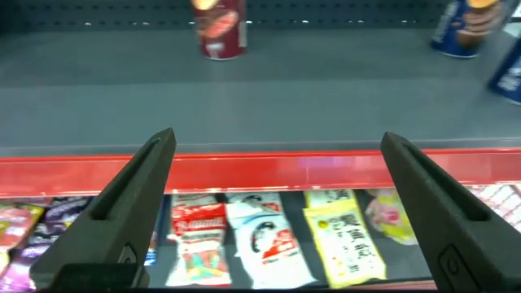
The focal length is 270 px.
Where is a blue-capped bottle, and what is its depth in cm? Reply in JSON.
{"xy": [505, 81], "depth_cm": 27.6}
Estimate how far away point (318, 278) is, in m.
0.482
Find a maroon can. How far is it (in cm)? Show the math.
Pixel: (220, 13)
Edge pixels: (196, 30), (246, 30)
Size in the image = 246 − 196 = 50 px
Real size ≈ 6.0 cm
Distance from the camera = focal length × real size ÷ size in the image = 270 × 6.0 ÷ 50 = 32.4 cm
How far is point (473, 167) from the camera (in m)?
0.235
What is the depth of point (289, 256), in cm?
47.3
